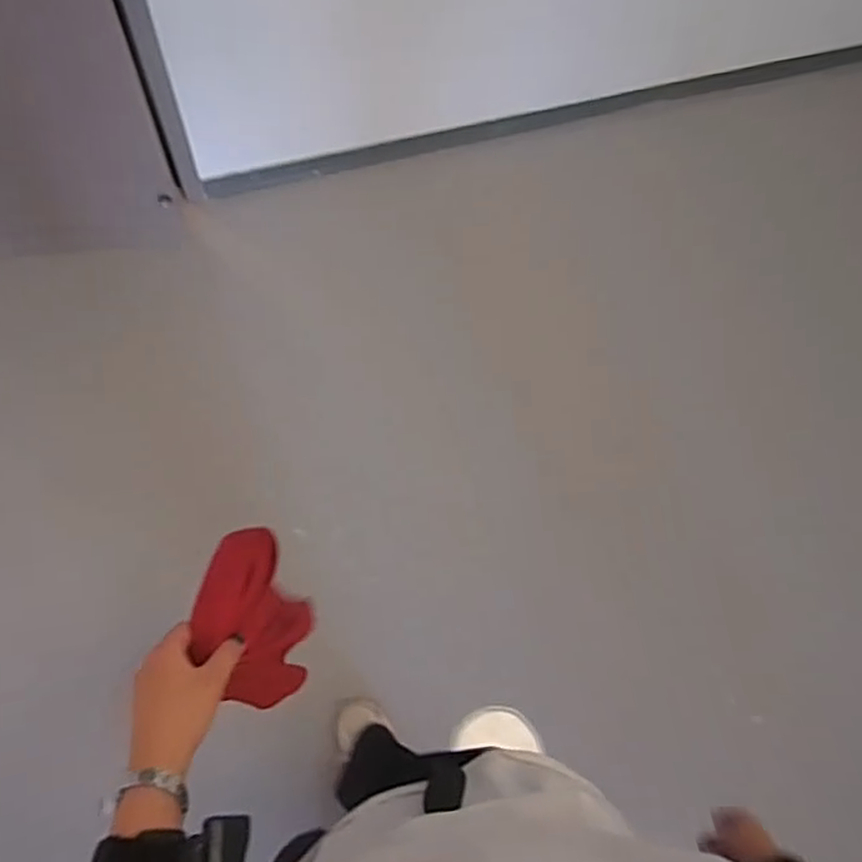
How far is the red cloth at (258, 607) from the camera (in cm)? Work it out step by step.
Edge pixels: (255, 526), (255, 708)
Physical size ≈ 15.9 cm
Size in pixels = 708 - 526 = 182 px
Focal length ≈ 710 px
Distance = focal length × physical size / size in pixels = 710 × 15.9 / 182 = 62.0 cm
